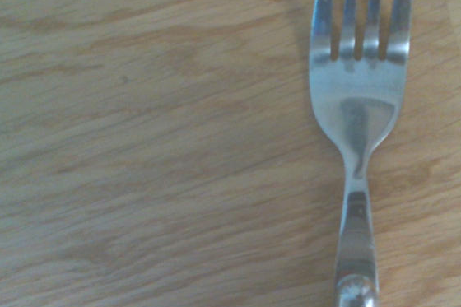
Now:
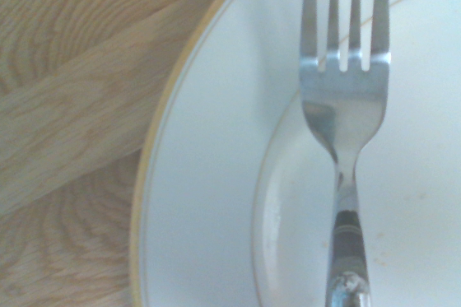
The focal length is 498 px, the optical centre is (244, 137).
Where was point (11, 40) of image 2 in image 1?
out of view
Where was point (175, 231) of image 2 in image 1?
out of view
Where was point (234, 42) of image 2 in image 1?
out of view
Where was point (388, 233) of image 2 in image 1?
out of view
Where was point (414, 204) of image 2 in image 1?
out of view
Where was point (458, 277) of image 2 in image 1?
out of view
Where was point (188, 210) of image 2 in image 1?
out of view
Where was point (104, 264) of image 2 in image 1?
out of view
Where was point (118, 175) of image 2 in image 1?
out of view
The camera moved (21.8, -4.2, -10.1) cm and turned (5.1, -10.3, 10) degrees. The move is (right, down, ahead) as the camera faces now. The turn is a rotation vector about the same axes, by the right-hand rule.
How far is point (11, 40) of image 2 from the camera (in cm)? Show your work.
Same point in image 1: out of view, so can't triangulate
Depth by eye ≈ 23.3 cm
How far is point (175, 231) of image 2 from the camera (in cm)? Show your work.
Same point in image 1: out of view, so can't triangulate
Depth by eye ≈ 17.8 cm
